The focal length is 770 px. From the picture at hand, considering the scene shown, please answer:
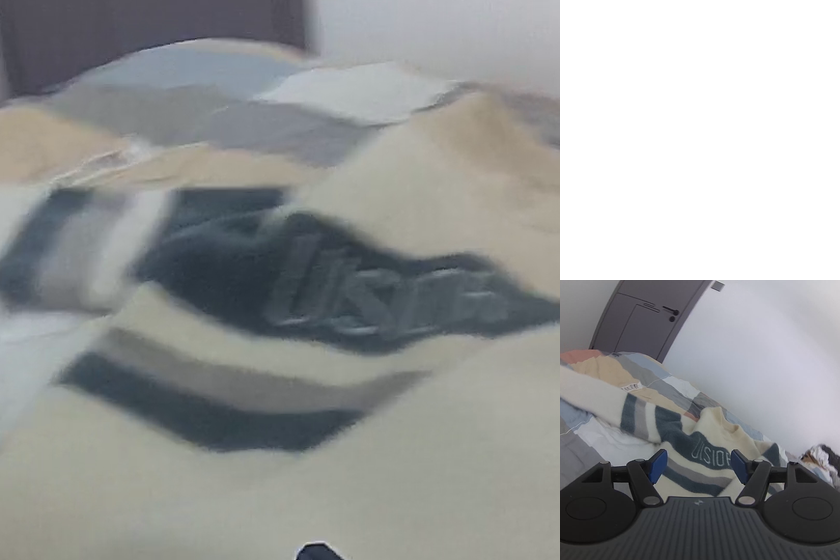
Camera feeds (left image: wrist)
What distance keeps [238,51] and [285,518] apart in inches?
34.83

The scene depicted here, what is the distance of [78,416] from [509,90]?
684mm

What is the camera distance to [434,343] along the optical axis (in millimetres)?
377

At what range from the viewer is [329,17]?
57.04 inches

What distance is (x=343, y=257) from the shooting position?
444mm

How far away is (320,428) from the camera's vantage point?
33.0 cm

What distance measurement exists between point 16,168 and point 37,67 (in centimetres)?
144.5

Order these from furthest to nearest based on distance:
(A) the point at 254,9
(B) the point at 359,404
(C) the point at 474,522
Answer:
(A) the point at 254,9 → (B) the point at 359,404 → (C) the point at 474,522

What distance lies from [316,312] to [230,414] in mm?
92

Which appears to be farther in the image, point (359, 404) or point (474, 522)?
point (359, 404)

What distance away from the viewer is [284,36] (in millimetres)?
1525

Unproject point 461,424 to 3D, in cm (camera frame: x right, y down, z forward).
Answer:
(7.4, 5.6, 30.3)

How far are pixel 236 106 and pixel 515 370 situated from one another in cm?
57.3

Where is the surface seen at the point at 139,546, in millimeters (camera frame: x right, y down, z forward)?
(-50, 97, 268)

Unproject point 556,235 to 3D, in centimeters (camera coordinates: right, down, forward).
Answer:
(18.3, -3.3, 49.2)

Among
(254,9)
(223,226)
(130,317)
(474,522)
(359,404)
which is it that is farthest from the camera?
(254,9)

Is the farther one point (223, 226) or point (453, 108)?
point (453, 108)

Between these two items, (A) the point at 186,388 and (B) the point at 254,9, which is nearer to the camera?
(A) the point at 186,388

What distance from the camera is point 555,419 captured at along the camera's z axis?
31.0 centimetres

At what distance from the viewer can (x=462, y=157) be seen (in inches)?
21.44

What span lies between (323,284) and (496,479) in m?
0.181

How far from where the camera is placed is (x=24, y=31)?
1.976 meters

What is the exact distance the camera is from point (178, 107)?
0.848 metres
